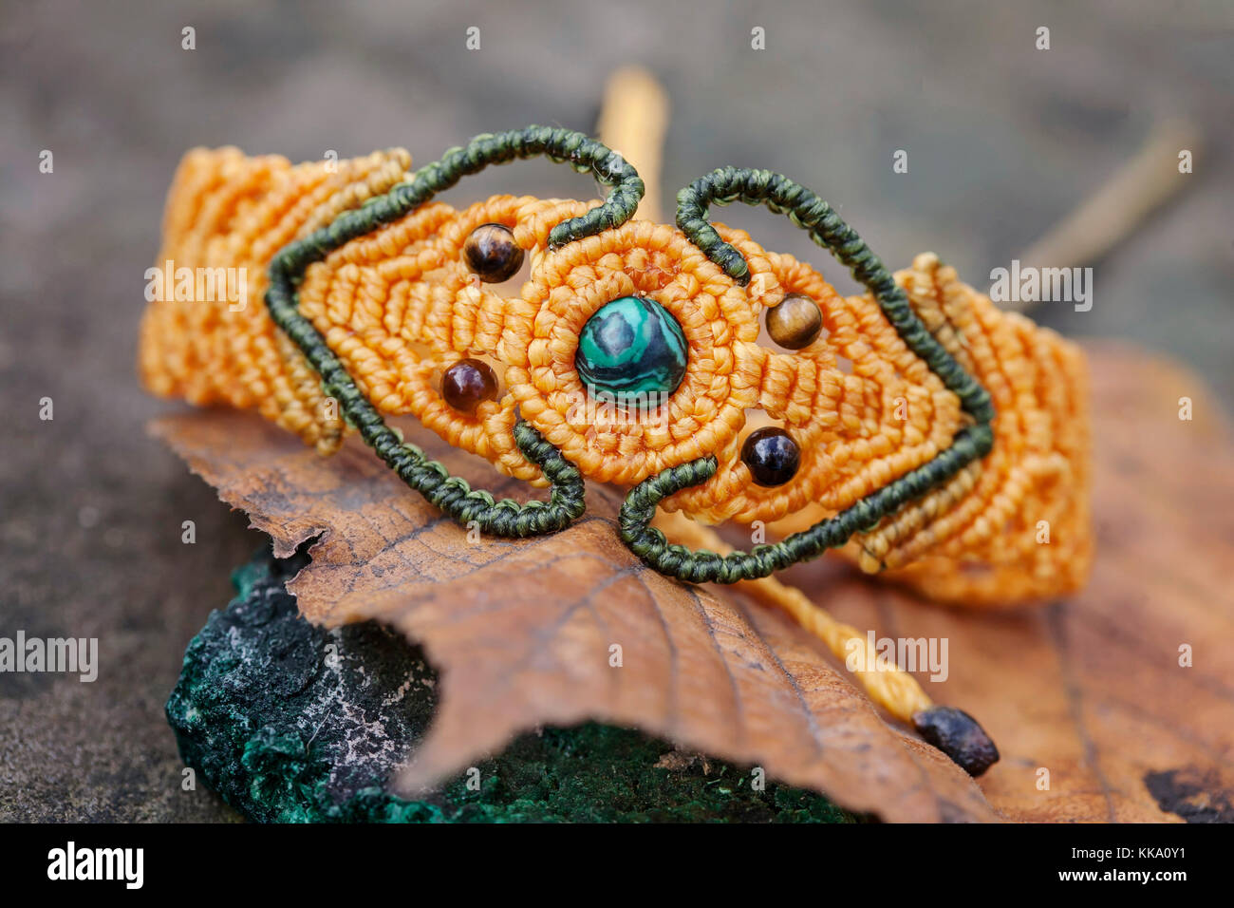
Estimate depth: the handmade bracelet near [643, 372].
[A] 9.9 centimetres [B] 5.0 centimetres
[A] 9.9 centimetres
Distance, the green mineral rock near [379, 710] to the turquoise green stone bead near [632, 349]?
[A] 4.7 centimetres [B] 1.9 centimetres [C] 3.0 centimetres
[C] 3.0 centimetres
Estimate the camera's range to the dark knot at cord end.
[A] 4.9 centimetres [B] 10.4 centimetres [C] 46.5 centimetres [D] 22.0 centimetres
[B] 10.4 centimetres
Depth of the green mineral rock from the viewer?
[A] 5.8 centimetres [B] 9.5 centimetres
[B] 9.5 centimetres
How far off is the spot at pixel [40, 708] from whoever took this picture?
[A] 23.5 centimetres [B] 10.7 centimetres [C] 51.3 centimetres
[B] 10.7 centimetres
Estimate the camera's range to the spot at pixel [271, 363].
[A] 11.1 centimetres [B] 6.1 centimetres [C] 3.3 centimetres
[A] 11.1 centimetres
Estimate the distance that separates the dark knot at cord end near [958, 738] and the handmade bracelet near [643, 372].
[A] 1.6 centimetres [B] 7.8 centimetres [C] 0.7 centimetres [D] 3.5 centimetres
[D] 3.5 centimetres
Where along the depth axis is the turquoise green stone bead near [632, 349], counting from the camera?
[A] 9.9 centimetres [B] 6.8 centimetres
[A] 9.9 centimetres
